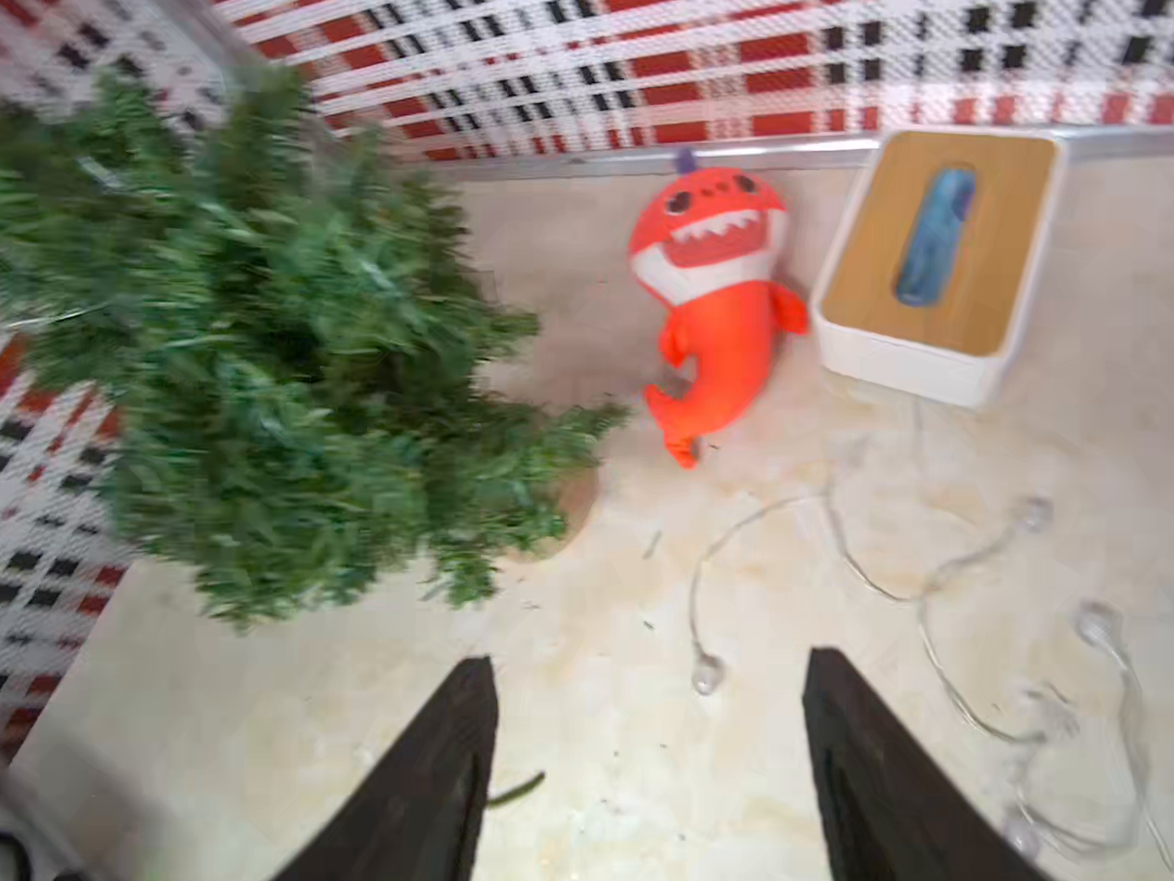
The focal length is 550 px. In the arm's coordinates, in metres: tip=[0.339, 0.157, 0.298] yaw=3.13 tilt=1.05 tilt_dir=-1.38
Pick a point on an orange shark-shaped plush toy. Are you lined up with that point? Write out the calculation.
Orange shark-shaped plush toy: at (710, 232)
Where the gripper would land, going straight down: (806, 738)
Offset right in the image ≈ -0.016 m
Offset up in the image ≈ 0.300 m
Image right, in the arm's axes = (cos(yaw), sin(yaw)) = (cos(3.13), sin(3.13)) = (-1.000, 0.012)
Image up, in the arm's axes = (-sin(yaw), cos(yaw)) = (-0.012, -1.000)
Move = offset right · image right + offset up · image up = -0.016 · (-1.000, 0.012) + 0.300 · (-0.012, -1.000) = (0.012, -0.300) m
Target = tip + move = (0.339, 0.157) + (0.012, -0.300) = (0.351, -0.143) m
Length of the move = √(0.012² + (-0.300)²) = 0.300 m
Lined up (within 0.02 m)? 0.300 ≥ 0.02, so no
